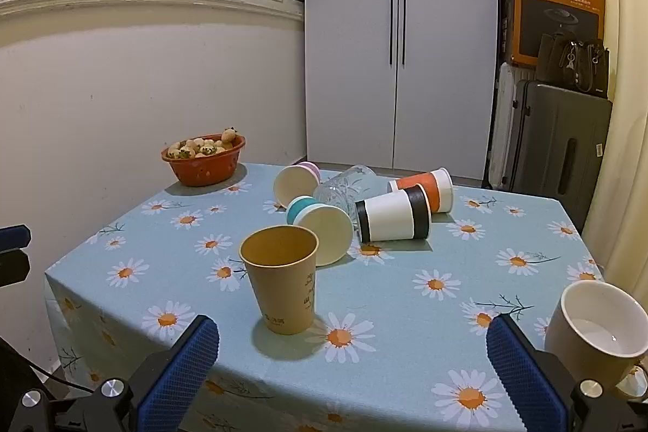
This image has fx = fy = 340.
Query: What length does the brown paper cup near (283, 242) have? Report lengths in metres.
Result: 0.101 m
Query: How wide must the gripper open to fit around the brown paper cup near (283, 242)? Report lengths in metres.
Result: 0.056 m
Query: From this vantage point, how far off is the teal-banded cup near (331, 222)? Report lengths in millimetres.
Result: 390 mm
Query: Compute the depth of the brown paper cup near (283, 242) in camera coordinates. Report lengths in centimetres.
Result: 31.3 cm
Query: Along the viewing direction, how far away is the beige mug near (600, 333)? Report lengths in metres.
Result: 0.253 m
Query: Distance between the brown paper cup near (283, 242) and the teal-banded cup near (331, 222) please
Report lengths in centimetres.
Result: 9.0 cm
